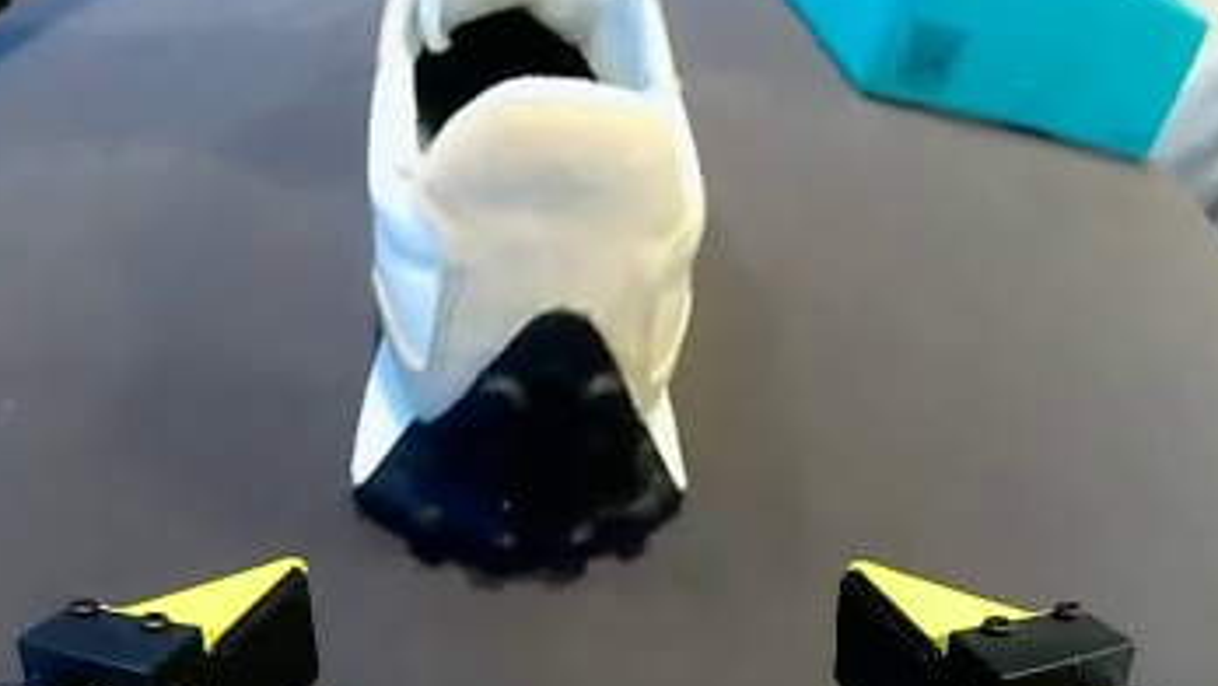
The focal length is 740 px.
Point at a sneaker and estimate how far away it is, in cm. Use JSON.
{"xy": [516, 197], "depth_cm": 13.3}
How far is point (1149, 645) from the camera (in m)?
0.181
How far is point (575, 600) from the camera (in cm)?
18.4
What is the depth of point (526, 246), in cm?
13.6
